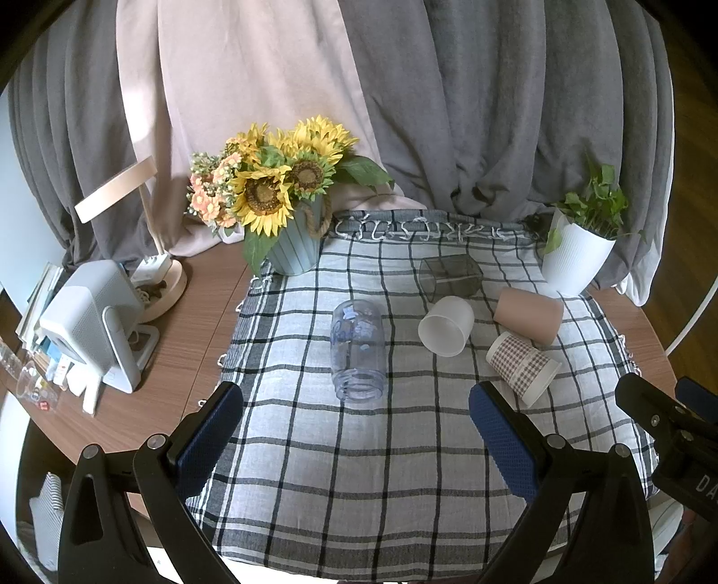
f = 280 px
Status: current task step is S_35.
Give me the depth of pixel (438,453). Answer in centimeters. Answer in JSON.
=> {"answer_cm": 27.7}
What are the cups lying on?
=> They are lying on a cloth that covers part of the wooden table.
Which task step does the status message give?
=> S_35
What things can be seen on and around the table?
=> There are several cups, a clear container, a checked cloth, flowers, a potted green plant, a lamp and a white device on a stand.
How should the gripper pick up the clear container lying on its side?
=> Grip it gently across its middle so that it doesn't roll or get squeezed out of shape.
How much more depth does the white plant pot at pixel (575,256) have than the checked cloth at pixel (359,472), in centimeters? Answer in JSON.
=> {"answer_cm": 10.5}
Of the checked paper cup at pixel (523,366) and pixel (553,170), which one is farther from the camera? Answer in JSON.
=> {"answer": "pixel (553,170)"}
